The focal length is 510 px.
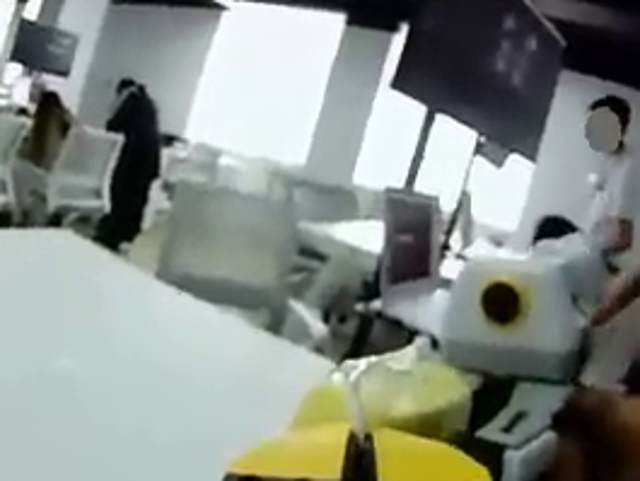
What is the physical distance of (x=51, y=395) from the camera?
555 mm

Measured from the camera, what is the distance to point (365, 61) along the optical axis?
4.608 metres

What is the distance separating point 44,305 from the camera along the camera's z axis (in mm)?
770

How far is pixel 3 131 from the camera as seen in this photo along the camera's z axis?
220.7 cm

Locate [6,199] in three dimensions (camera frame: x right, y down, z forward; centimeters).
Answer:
(-166.4, -17.1, 233.0)

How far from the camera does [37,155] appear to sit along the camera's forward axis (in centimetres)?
277.3

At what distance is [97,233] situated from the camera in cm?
322.5

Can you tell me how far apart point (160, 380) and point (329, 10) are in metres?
4.751

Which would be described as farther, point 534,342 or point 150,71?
point 150,71

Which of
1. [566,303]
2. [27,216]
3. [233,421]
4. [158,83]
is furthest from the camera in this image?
[158,83]

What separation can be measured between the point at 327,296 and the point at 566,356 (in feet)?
6.798

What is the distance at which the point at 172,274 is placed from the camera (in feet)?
5.201

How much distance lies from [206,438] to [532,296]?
1.540 feet

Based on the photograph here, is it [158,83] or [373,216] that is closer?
[373,216]

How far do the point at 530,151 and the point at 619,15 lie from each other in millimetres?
2576

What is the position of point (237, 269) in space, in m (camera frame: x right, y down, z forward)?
(-0.264, 0.096, 1.633)

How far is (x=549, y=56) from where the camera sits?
109.8 cm

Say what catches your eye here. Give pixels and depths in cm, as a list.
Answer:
- dark hanging screen [476, 42]: 89.6 cm
